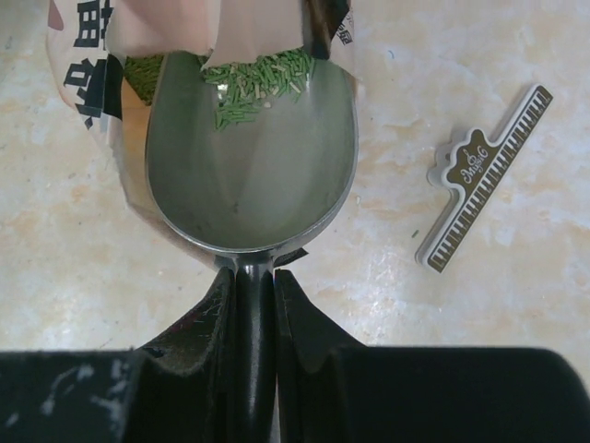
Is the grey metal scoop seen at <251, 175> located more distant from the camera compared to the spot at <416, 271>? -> no
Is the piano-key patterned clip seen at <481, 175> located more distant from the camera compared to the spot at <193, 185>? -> yes
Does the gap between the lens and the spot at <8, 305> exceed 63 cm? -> no
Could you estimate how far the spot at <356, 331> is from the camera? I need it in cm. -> 28.4 cm
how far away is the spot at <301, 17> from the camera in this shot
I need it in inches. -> 5.9 in
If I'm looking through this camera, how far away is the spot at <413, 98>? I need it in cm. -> 29.1 cm
